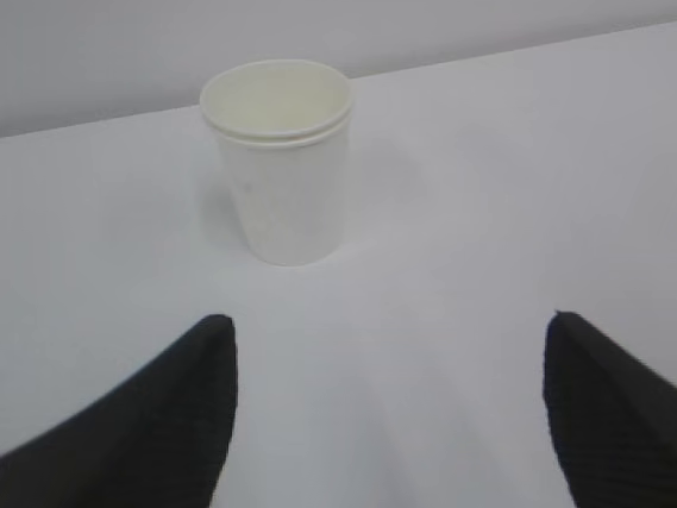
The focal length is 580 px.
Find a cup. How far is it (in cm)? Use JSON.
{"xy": [276, 114], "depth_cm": 30.3}
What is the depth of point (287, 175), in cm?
26.1
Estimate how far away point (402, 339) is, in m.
0.27
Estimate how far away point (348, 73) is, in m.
0.49
